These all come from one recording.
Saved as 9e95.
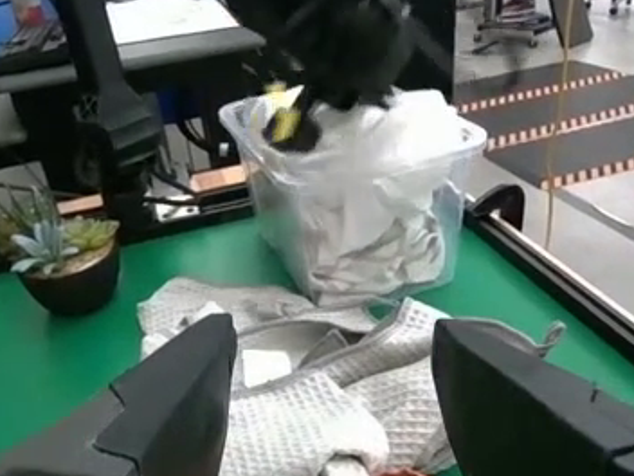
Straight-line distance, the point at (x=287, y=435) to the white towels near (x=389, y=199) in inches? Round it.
Approx. 9 inches

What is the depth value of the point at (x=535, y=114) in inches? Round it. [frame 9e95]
Approx. 136 inches

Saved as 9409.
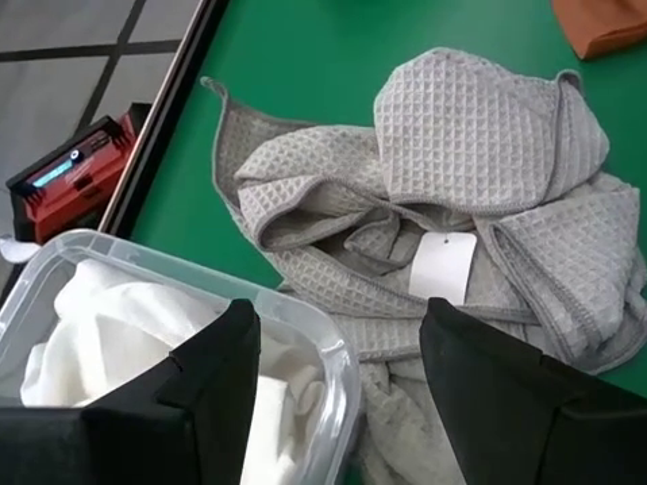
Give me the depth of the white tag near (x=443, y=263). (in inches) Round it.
Approx. 11 inches

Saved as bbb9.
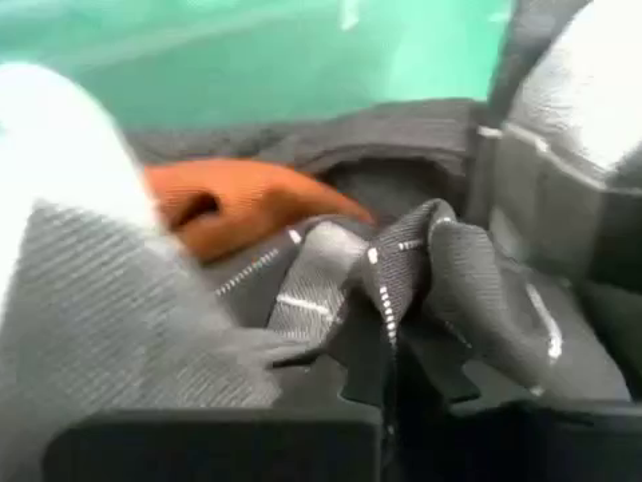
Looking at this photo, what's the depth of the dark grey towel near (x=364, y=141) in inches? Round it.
Approx. 4 inches

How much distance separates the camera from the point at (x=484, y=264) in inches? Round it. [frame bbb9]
Approx. 4 inches

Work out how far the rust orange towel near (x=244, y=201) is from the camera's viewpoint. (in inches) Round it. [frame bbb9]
Approx. 4 inches

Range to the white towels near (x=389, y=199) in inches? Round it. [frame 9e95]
Approx. 19 inches

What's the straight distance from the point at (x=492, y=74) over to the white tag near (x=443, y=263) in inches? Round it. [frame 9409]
Approx. 5 inches

